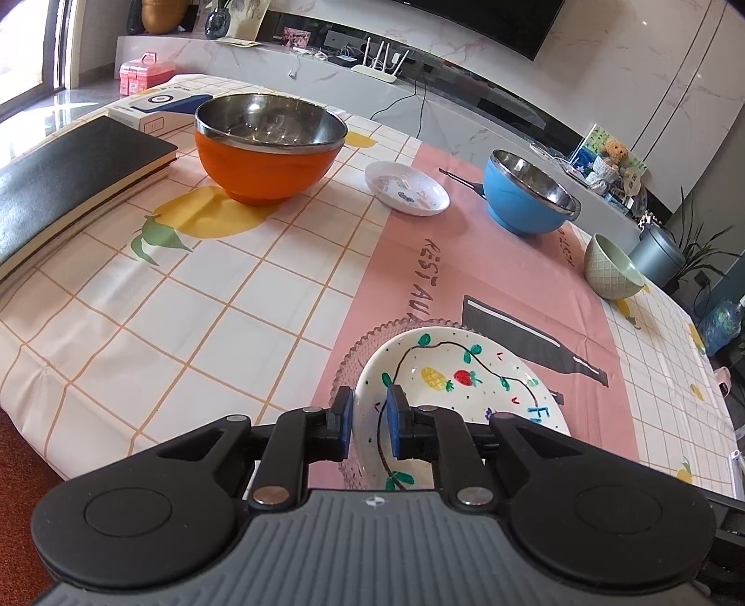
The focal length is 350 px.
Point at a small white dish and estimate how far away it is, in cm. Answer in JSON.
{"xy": [407, 186], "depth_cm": 36.4}
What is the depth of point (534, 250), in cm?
38.3
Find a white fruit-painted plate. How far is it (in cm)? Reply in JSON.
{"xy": [458, 373], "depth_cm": 19.9}
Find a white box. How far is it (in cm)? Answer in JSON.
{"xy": [153, 109], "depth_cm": 27.0}
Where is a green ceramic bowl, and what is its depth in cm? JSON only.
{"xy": [610, 272], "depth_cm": 34.2}
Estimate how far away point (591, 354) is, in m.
0.292
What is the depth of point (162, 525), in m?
0.044
